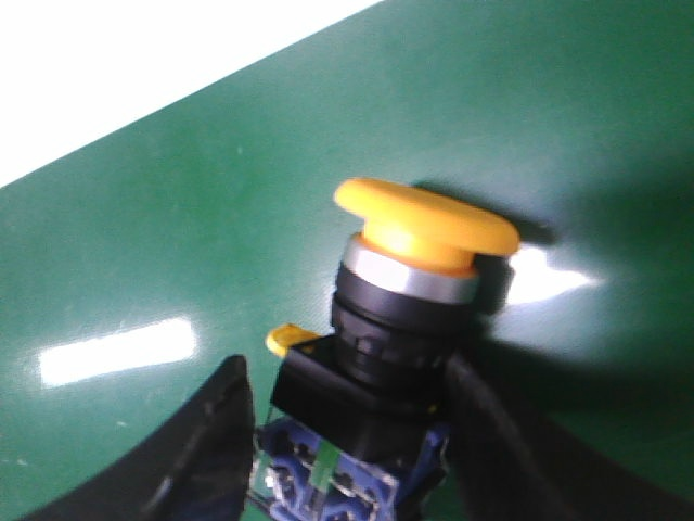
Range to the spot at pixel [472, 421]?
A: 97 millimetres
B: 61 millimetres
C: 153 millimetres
A: 97 millimetres
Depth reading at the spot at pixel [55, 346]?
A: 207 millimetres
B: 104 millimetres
A: 207 millimetres
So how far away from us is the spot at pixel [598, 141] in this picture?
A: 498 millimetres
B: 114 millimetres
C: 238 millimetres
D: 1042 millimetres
B: 114 millimetres
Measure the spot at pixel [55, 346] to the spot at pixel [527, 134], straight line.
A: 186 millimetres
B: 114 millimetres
A: 186 millimetres
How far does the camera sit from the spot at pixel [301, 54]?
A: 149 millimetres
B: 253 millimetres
A: 149 millimetres
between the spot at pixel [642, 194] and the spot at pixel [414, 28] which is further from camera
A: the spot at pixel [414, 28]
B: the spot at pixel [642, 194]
A: the spot at pixel [414, 28]
